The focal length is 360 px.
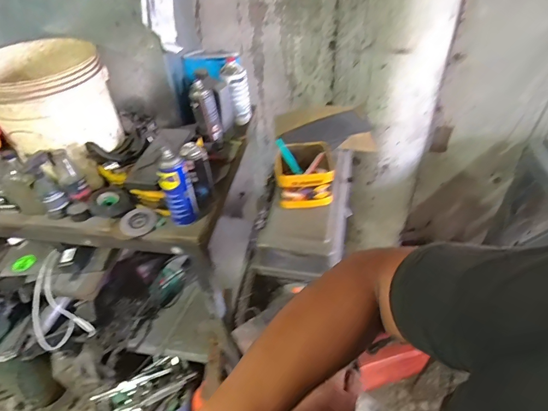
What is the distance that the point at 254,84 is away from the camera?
1.538m

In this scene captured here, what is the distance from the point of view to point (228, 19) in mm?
1364

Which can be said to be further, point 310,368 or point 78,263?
point 78,263

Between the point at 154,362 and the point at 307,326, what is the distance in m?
1.305

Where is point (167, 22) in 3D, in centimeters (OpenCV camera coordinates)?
(-30.7, -52.8, 105.3)

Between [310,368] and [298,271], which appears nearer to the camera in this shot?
[310,368]

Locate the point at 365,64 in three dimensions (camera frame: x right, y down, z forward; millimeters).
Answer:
(315, -487, 1245)

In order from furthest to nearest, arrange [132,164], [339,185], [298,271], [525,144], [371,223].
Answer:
[371,223], [525,144], [132,164], [339,185], [298,271]

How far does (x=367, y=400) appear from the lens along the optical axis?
4.770 feet

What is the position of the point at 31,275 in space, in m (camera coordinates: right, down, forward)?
(-0.802, 0.231, 1.220)

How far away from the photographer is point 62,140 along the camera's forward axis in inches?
36.37

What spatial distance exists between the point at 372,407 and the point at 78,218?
1282mm

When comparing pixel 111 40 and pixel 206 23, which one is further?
pixel 206 23

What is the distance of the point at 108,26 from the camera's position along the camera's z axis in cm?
102.1

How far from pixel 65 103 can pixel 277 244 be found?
24.31 inches

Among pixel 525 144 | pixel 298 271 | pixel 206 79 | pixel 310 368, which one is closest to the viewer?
pixel 310 368

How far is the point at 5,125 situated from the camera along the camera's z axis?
0.886 metres

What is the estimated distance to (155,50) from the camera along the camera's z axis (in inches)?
41.91

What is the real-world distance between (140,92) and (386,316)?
1059 millimetres

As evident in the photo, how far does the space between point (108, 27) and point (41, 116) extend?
0.333 m

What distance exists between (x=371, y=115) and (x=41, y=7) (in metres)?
1.090

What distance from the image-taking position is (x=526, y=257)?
28.2 cm

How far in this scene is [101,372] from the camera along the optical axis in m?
1.307
